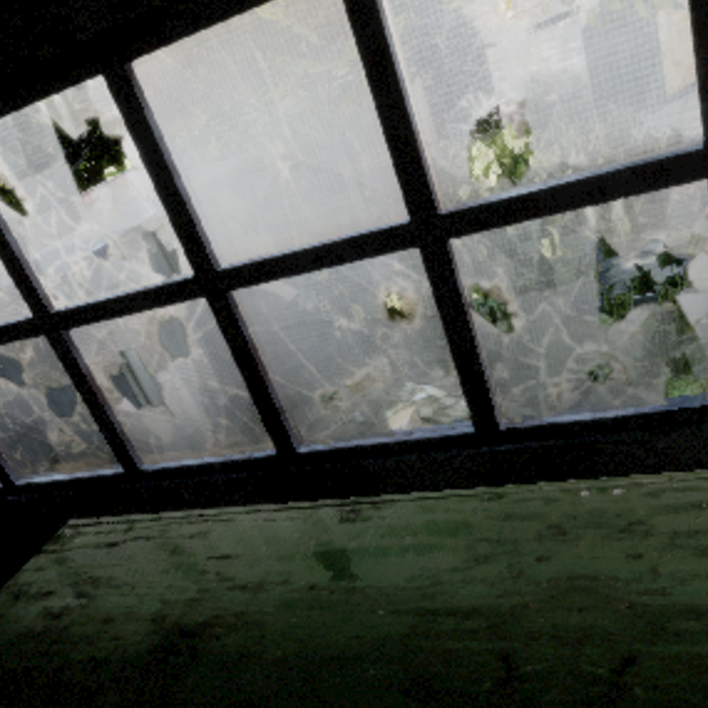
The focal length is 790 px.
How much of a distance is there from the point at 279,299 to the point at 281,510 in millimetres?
10950

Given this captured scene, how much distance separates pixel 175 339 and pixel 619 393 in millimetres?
6254

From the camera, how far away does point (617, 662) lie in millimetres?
2216

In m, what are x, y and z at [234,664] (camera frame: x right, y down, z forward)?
(-0.44, 1.15, 2.80)

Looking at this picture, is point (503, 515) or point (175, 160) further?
point (175, 160)

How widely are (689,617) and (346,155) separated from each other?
14795mm

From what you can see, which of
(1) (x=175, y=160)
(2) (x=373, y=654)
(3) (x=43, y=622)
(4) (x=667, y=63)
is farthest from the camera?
(4) (x=667, y=63)

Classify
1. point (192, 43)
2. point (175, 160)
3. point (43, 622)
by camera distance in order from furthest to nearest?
point (192, 43)
point (175, 160)
point (43, 622)

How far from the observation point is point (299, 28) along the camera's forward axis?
42.4 ft

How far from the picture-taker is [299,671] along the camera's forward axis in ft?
8.68

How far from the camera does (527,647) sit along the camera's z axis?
2391 millimetres

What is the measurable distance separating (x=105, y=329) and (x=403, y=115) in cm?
775

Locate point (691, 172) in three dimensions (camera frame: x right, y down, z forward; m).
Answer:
(1.40, -0.72, 3.44)

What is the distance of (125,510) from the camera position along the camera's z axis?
5.74 meters

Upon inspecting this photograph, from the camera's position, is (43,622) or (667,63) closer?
(43,622)

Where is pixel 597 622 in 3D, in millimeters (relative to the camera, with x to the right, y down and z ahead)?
(772, 848, 2389)

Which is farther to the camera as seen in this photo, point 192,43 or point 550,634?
point 192,43

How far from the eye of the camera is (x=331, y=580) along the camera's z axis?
3082mm

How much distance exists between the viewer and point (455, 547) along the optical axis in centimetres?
300

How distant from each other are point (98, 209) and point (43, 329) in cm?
1182

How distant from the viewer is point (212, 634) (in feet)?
9.90

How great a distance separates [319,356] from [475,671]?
1255cm

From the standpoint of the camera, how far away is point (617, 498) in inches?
116
